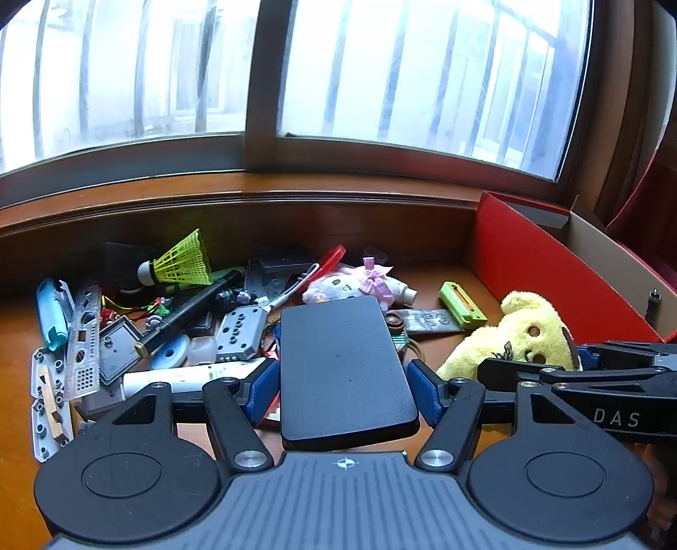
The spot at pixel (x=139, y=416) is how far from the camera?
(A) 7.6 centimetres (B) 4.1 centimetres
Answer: (A) 7.6 centimetres
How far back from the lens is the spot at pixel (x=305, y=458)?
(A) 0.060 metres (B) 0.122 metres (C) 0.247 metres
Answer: (A) 0.060 metres
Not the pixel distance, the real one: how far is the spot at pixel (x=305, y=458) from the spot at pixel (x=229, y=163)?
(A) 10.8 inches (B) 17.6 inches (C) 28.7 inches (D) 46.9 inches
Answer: (B) 17.6 inches
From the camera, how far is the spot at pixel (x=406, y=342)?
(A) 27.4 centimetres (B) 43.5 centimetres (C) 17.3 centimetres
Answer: (A) 27.4 centimetres
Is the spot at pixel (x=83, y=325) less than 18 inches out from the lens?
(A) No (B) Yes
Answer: (B) Yes
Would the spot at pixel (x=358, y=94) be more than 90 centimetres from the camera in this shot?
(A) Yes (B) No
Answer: (B) No
